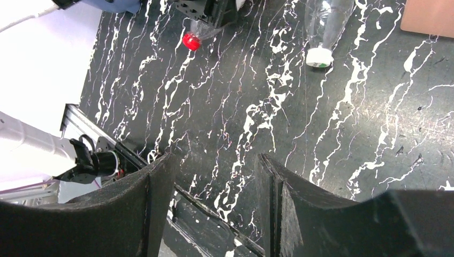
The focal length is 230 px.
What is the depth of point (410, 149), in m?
0.286
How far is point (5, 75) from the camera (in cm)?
61.5
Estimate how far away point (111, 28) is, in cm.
64.5
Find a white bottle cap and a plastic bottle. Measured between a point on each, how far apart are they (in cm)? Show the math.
White bottle cap: pixel (319, 57), depth ≈ 30.8 cm
Plastic bottle: pixel (328, 13), depth ≈ 29.9 cm
Offset across the image ≈ 5.6 cm
Depth offset = 30.8 - 29.9 = 0.9 cm
Distance = √(offset across the image² + depth offset²) = √(5.6² + 0.9²) = 5.7 cm
